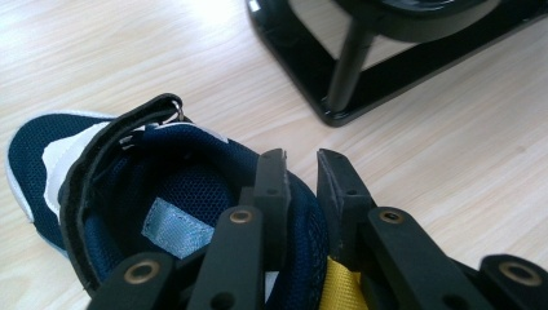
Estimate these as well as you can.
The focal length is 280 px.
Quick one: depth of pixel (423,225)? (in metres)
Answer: 0.19 m
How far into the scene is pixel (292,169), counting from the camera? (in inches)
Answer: 8 in
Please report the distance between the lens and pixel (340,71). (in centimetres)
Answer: 17 cm
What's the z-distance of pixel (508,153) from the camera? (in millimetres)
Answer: 211 mm
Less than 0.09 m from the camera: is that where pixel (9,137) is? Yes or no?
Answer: no
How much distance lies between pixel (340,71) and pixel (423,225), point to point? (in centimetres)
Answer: 12 cm
